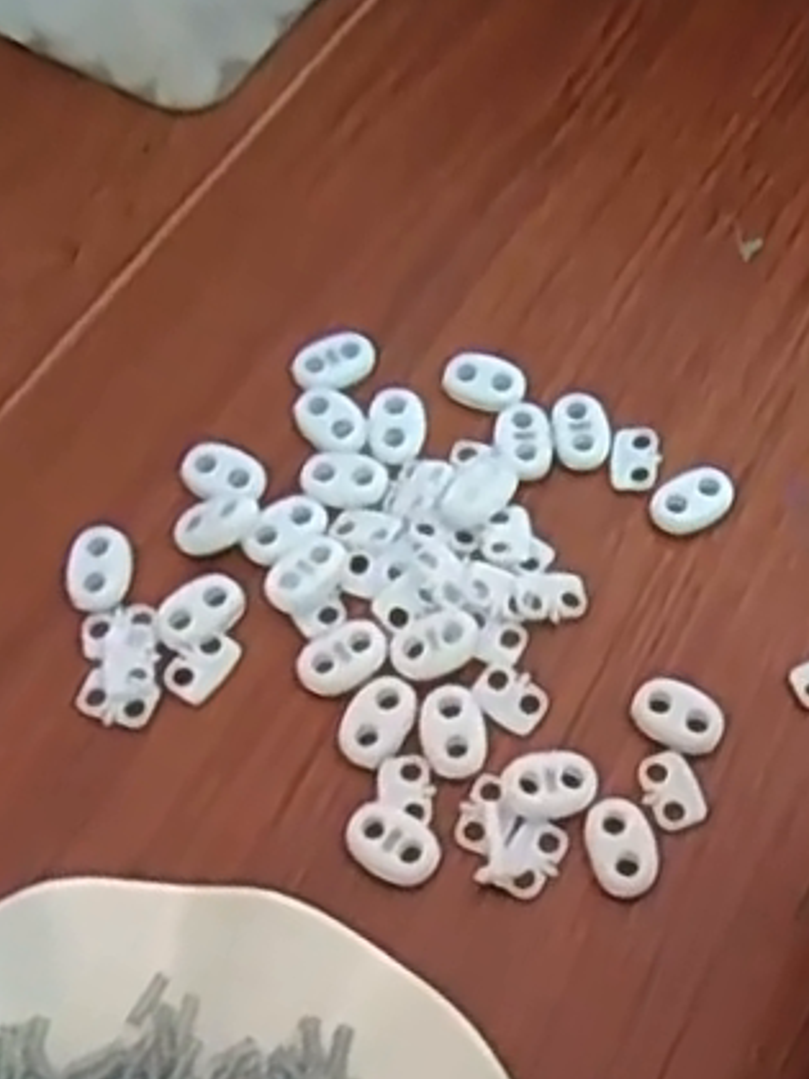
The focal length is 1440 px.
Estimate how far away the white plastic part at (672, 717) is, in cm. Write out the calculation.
Endpoints: (633, 697), (723, 736)
Physical size ≈ 2.4 cm
Apparent size = √((723 − 633)² + (736 − 697)²) = 98 px
Distance = focal length × physical size / apparent size = 1440 × 2.4 / 98 = 35.3 cm
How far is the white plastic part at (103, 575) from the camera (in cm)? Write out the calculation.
Endpoints: (98, 524), (98, 615)
Physical size ≈ 2.3 cm
Apparent size = 615 − 524 = 91 px
Distance = focal length × physical size / apparent size = 1440 × 2.3 / 91 = 36.4 cm
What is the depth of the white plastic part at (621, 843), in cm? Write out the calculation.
Endpoints: (621, 797), (621, 901)
Physical size ≈ 2.4 cm
Apparent size = 901 − 797 = 104 px
Distance = focal length × physical size / apparent size = 1440 × 2.4 / 104 = 33.2 cm
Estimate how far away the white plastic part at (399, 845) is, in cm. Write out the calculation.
Endpoints: (349, 819), (436, 871)
Physical size ≈ 2.3 cm
Apparent size = √((436 − 349)² + (871 − 819)²) = 101 px
Distance = focal length × physical size / apparent size = 1440 × 2.3 / 101 = 32.8 cm
